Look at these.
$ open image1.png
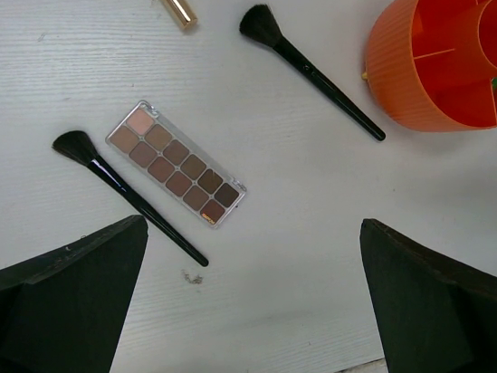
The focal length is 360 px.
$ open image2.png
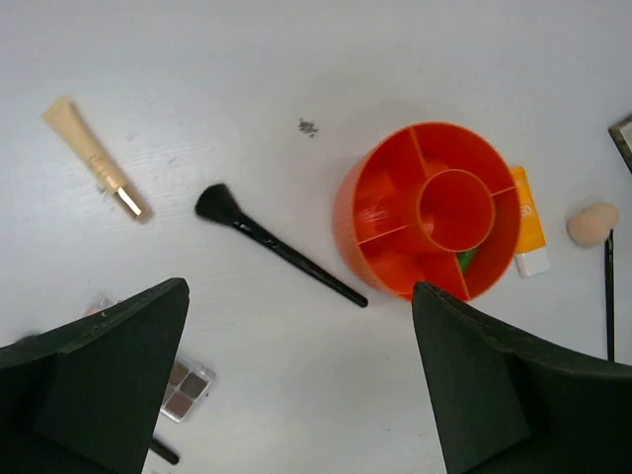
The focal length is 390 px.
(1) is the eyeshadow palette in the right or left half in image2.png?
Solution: left
